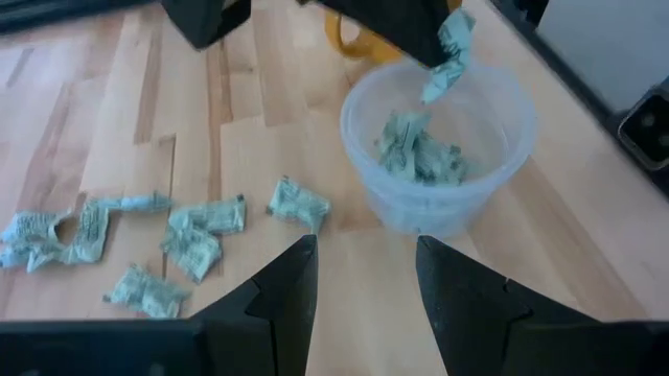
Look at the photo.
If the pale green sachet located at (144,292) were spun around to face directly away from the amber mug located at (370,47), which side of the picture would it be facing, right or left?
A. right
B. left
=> B
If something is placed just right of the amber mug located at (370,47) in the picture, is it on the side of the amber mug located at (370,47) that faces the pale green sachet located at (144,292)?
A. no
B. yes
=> A
